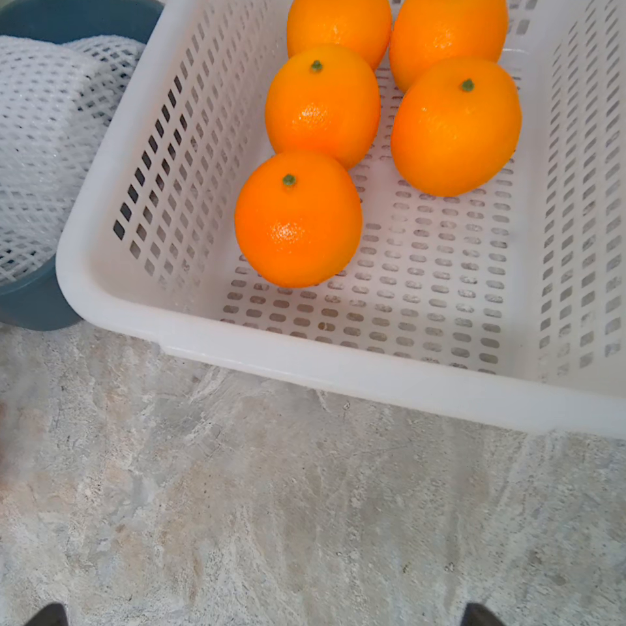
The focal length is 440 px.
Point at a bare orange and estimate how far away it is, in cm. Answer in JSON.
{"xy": [339, 11], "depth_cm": 29.6}
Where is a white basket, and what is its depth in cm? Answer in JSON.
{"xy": [557, 298], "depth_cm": 24.0}
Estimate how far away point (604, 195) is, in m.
0.226
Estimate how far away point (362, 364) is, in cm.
16.2
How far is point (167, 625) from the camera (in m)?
0.236
